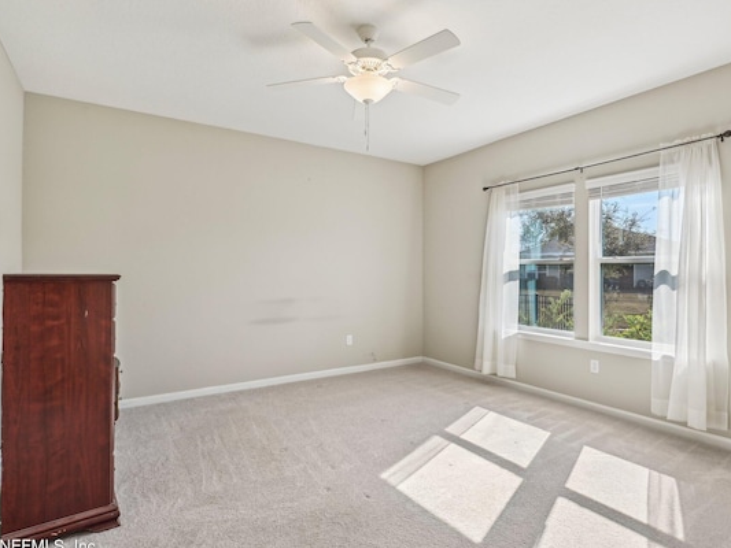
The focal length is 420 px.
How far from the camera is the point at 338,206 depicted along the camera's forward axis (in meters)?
4.97

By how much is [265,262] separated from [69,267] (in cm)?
167

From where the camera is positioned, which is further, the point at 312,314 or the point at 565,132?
the point at 312,314

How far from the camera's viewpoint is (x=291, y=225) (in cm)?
464

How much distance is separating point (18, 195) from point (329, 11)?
2.78 meters

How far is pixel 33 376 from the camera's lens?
1911 millimetres

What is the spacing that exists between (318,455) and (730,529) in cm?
223

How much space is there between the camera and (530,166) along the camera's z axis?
13.7 ft

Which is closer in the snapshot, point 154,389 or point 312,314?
point 154,389

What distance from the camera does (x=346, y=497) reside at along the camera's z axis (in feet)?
7.37

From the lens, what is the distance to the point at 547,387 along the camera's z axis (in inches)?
157

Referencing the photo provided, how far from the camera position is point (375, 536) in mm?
1911

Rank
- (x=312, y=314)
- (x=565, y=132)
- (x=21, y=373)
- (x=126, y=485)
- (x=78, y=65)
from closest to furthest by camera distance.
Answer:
1. (x=21, y=373)
2. (x=126, y=485)
3. (x=78, y=65)
4. (x=565, y=132)
5. (x=312, y=314)

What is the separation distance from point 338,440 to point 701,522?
213 cm

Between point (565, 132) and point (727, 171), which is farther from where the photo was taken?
point (565, 132)

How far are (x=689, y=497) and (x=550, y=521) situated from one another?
863 millimetres

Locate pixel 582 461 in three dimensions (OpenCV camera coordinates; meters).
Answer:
(1.41, 1.22, 2.62)

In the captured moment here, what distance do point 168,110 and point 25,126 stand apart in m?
1.06

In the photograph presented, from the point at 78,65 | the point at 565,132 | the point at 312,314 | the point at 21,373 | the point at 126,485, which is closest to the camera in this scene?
the point at 21,373

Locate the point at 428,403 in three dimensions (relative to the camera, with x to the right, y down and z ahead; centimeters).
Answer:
(59, 121, 383)

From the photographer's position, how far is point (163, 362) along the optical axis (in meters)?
3.94

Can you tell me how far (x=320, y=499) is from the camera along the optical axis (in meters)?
2.24

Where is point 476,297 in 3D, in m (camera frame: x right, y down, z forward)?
(1.30, 0.28, 4.80)
